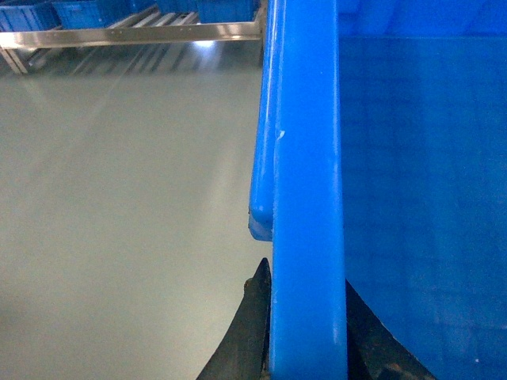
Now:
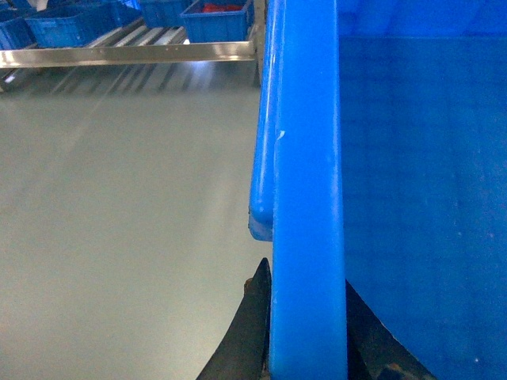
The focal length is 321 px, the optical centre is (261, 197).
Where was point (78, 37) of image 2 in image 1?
[99, 20]
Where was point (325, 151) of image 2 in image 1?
moved
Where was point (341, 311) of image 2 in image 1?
on the gripper
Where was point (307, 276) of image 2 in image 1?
moved
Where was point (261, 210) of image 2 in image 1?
moved
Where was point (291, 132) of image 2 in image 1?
moved
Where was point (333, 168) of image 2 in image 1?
moved
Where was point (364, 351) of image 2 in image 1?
on the gripper
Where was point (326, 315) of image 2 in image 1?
on the gripper
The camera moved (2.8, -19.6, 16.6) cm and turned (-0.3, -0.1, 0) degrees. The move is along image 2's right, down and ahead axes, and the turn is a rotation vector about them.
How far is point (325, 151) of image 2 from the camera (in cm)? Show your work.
Match in image 1: it moved, so can't triangulate
Depth by eye ≈ 7.1 cm
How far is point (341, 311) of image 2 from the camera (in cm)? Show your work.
Match in image 1: it moves with the camera, so can't triangulate
Depth by eye ≈ 6.6 cm
